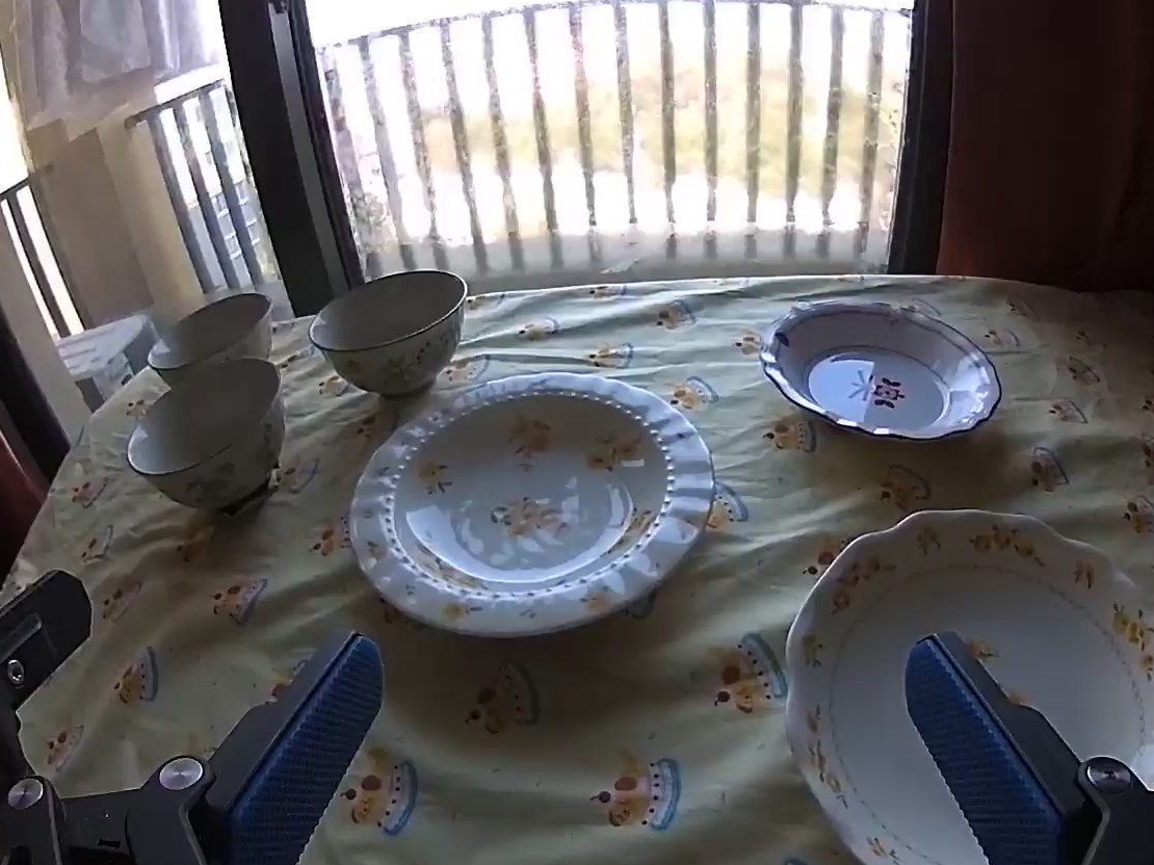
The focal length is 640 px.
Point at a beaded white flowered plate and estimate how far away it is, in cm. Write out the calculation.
Position in the image: (541, 500)
Edge pixels: (353, 539), (711, 468)
Span in the image = sqrt((711 - 353)^2 + (539 - 468)^2) = 365 px
Physical span ≈ 20.2 cm
Depth = focal length * physical span / span in the image = 640 * 20.2 / 365 = 35.4 cm
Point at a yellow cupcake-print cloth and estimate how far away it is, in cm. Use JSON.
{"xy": [575, 858], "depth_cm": 22.5}
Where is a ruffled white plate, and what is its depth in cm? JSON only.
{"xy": [882, 369], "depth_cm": 46.8}
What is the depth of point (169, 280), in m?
2.06
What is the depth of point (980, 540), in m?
0.31
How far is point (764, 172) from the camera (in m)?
0.73
